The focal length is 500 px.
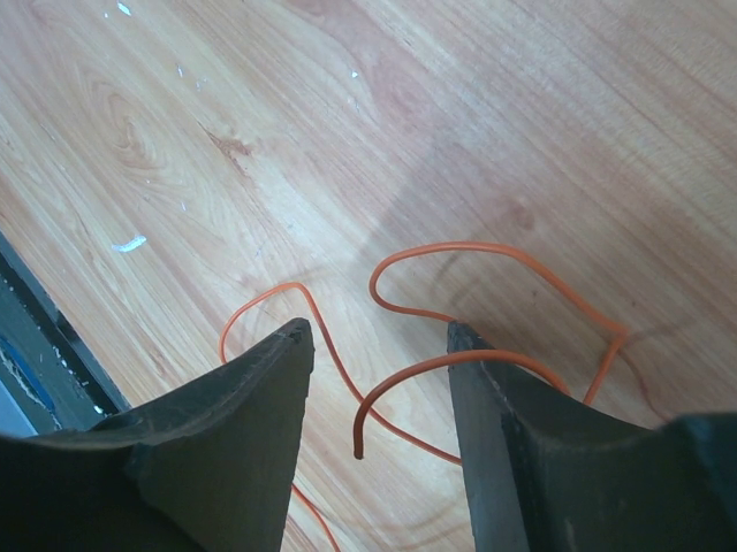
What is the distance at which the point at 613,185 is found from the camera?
111 mm

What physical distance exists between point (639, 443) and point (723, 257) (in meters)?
0.09

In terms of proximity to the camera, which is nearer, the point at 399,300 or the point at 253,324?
the point at 399,300

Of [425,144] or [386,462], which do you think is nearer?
[425,144]

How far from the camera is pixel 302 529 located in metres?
0.24

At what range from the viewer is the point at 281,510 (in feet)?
0.36

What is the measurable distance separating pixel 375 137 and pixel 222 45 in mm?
70

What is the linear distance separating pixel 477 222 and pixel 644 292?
4.6 cm

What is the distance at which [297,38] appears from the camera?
0.500 feet

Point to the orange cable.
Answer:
[494, 247]

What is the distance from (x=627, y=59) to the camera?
0.10 metres

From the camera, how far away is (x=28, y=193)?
0.30 m

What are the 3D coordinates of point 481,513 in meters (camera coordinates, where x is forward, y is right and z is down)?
(0.098, 0.023, 0.048)

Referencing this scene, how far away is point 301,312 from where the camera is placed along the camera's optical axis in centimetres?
19.1

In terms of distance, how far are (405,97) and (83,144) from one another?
187 mm

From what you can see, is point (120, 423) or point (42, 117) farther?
point (42, 117)

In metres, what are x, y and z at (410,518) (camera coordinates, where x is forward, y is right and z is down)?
(0.190, 0.016, 0.094)

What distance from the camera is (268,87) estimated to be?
16.6 centimetres
